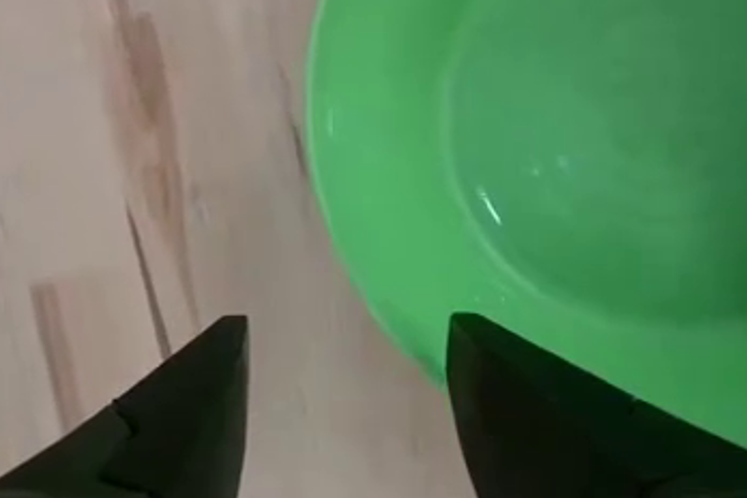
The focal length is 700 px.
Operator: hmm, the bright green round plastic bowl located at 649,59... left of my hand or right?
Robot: right
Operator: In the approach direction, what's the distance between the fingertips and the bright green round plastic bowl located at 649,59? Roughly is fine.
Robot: approximately 4 cm
